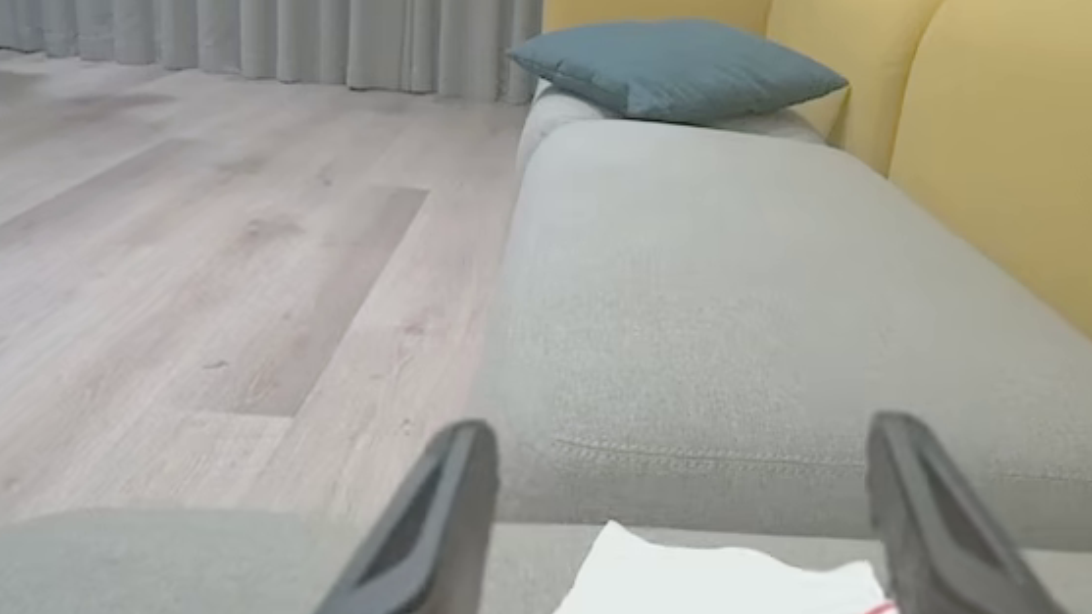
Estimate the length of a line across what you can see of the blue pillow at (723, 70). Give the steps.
Physical size ≈ 57.3 cm
Edges: (530, 70), (834, 70)
Size in the image = 834 - 530 = 304 px
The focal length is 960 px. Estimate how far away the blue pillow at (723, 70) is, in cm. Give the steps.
Distance from the camera = focal length · physical size / size in the image = 960 · 57.3 / 304 = 180.9 cm
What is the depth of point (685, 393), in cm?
65.8
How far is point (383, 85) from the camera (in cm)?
360.6
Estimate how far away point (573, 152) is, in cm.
132.8
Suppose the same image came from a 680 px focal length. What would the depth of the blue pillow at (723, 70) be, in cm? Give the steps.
Distance from the camera = focal length · physical size / size in the image = 680 · 57.3 / 304 = 128.2 cm
